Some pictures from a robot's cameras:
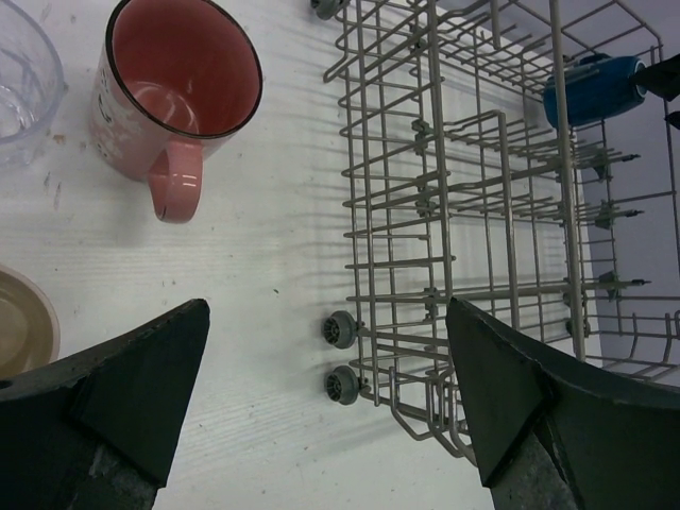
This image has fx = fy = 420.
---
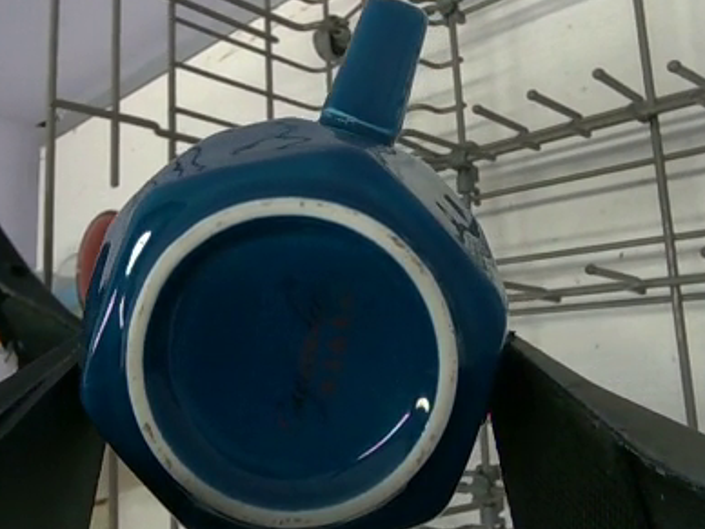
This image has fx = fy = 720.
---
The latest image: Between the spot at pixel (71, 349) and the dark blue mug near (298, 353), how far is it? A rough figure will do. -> The vector from the dark blue mug near (298, 353) to the spot at pixel (71, 349) has a length of 43 mm.
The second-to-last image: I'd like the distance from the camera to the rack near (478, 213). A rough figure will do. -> Looking through the camera, the rack near (478, 213) is about 563 mm away.
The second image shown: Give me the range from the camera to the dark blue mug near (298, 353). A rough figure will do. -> The dark blue mug near (298, 353) has a depth from the camera of 105 mm.
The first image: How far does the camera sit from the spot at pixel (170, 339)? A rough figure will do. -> The spot at pixel (170, 339) sits 119 mm from the camera.
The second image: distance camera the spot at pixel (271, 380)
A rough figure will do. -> The spot at pixel (271, 380) has a depth from the camera of 105 mm.
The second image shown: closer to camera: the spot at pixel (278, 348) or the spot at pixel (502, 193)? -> In the comparison between the spot at pixel (278, 348) and the spot at pixel (502, 193), the closer to the camera is the spot at pixel (278, 348).
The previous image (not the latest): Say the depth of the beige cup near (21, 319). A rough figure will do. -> The camera is separated from the beige cup near (21, 319) by 259 mm.
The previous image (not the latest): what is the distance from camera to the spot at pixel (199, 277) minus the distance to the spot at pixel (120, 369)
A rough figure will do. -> Subtracting the depth of the spot at pixel (120, 369) from that of the spot at pixel (199, 277) gives 247 mm.
